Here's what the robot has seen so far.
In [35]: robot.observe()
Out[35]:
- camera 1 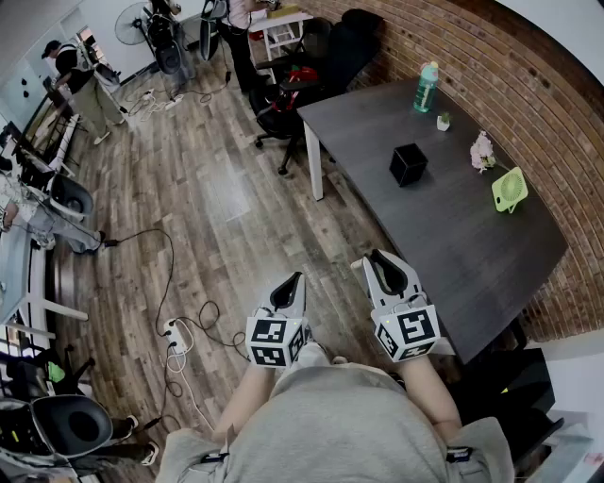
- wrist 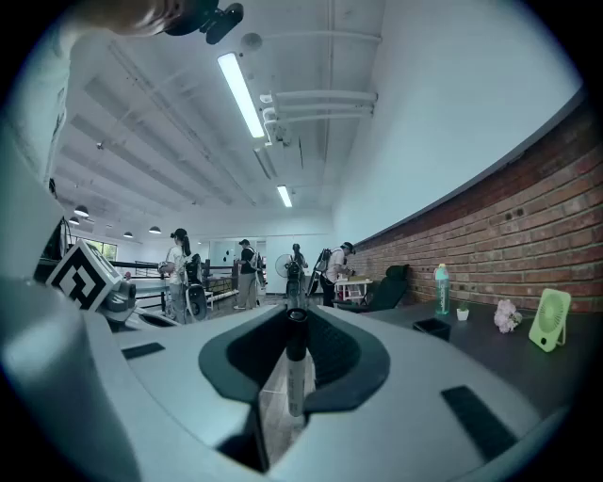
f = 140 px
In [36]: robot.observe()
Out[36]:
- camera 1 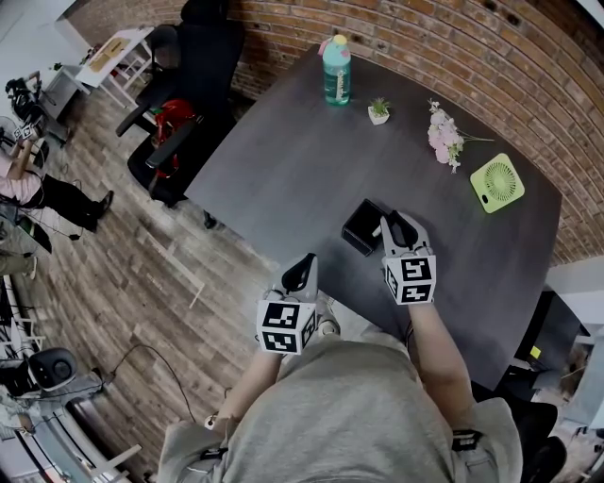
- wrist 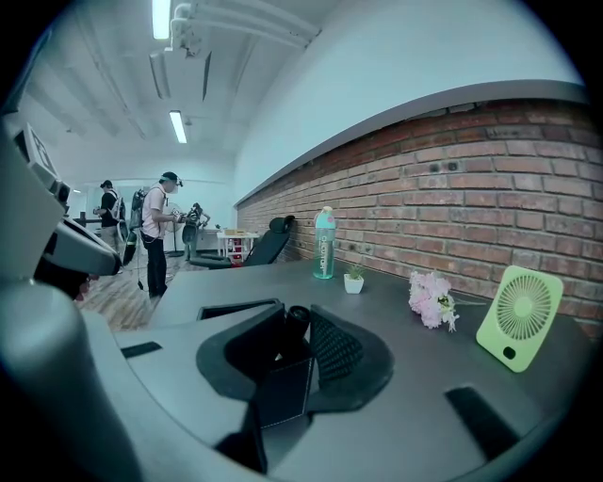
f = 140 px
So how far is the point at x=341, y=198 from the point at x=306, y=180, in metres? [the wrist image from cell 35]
roughly 1.06 meters
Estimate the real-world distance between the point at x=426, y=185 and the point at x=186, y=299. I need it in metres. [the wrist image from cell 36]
Looks like 0.90 meters.
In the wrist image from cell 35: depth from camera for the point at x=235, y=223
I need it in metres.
Approximately 5.35 meters.
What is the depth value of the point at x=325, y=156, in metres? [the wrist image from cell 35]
I'd estimate 2.69 meters.
